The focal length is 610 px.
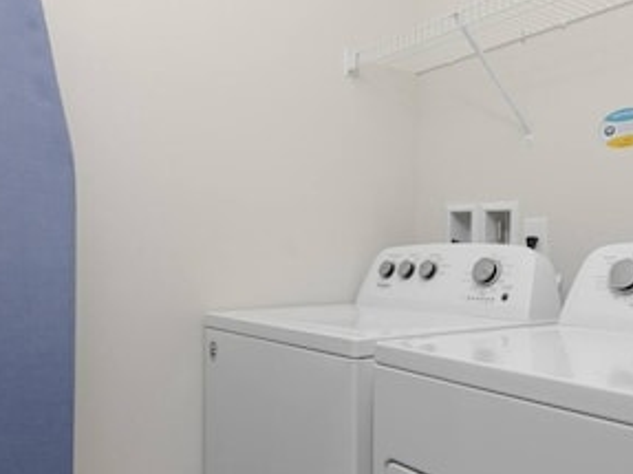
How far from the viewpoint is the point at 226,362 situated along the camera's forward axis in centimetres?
146

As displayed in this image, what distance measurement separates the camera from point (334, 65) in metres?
1.88

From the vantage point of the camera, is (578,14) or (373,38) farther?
(373,38)

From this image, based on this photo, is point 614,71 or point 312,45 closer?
point 614,71

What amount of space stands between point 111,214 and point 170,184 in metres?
0.17

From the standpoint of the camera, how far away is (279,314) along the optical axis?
5.03ft

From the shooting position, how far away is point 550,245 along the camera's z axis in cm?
160

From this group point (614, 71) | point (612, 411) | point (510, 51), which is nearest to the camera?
point (612, 411)

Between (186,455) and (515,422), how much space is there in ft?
3.46

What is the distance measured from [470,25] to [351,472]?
1239 millimetres

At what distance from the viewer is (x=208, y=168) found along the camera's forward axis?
5.36 ft

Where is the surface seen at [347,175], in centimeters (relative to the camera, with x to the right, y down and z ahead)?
(10, -19, 189)

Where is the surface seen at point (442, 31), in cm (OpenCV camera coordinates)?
(36, -58, 173)

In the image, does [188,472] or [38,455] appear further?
[188,472]

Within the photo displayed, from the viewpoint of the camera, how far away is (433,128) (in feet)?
6.60

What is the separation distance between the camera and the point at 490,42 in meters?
1.80

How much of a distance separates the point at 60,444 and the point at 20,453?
74 millimetres

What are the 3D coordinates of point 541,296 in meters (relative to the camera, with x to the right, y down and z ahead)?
(0.51, 0.13, 1.34)

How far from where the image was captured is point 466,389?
83 centimetres

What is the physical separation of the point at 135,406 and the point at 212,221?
504 millimetres

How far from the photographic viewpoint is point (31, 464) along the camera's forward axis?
1.23m

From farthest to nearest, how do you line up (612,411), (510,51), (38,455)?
(510,51), (38,455), (612,411)

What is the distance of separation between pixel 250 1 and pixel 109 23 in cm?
41
